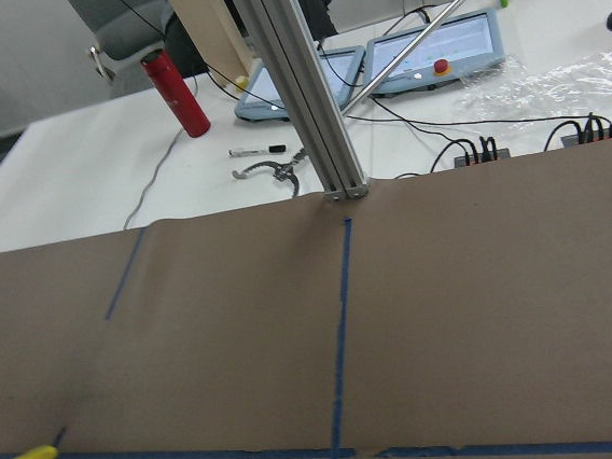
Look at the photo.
- Does the camera see the point at (404, 402) from a shorter distance than the point at (25, 176)?
- yes
- Give the depth of the point at (78, 206) relative to the camera. In cm, please.
- approximately 125.2 cm
- Depth reading at the point at (202, 192)? In cm, please.
- approximately 110.4 cm
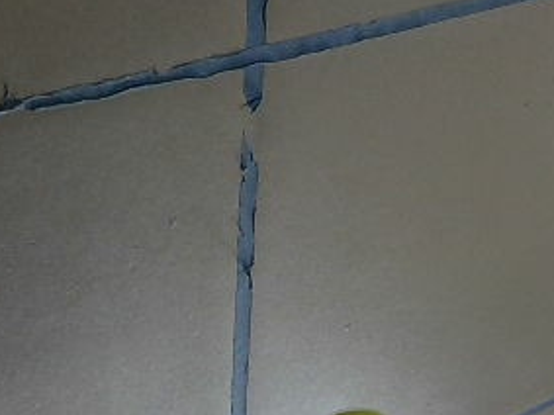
- Give the depth of the point at (457, 253) relative to the camera. In cm, please.
- approximately 57.6 cm
- Depth reading at the point at (55, 139)? In cm, please.
- approximately 37.5 cm
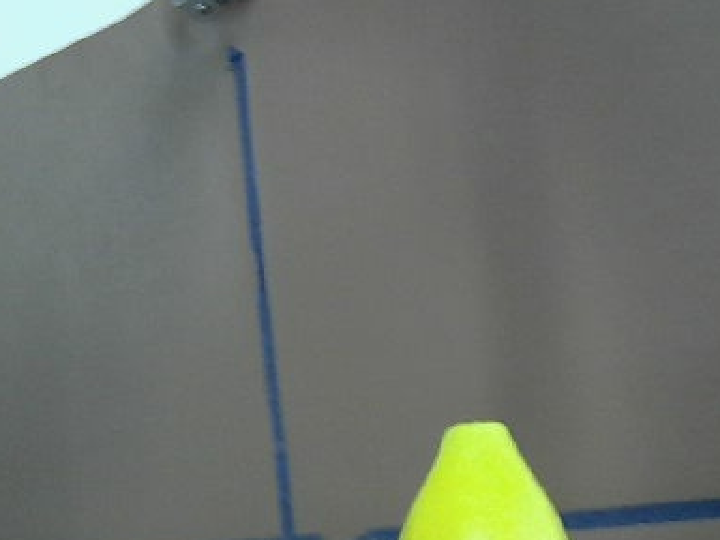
- Give the depth of the point at (124, 297) relative to the camera. In cm, please.
- approximately 65.3 cm
- Depth reading at the point at (44, 261)? In cm, please.
- approximately 70.7 cm
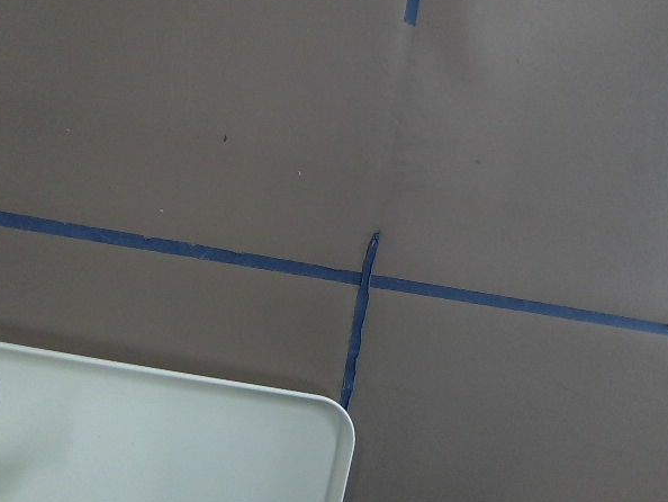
- Give the depth of the point at (71, 319) relative to the camera. In cm, please.
- approximately 36.1 cm
- Depth reading at the point at (198, 307)? In cm, please.
- approximately 38.2 cm
